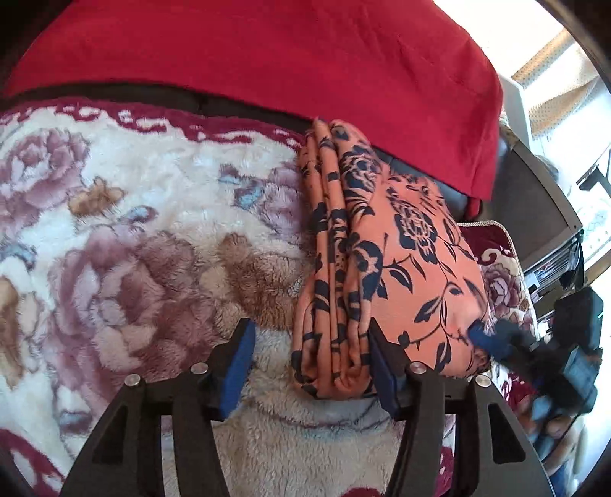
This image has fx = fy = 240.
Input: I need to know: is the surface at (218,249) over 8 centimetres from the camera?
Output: Yes.
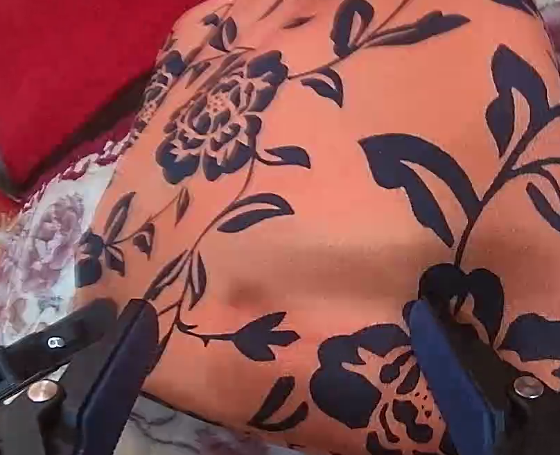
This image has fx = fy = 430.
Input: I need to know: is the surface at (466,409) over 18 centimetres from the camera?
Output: No.
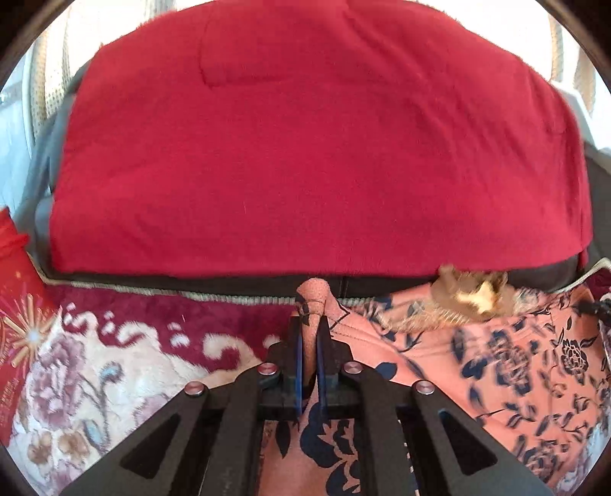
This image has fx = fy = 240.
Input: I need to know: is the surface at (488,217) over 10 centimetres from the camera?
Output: Yes.
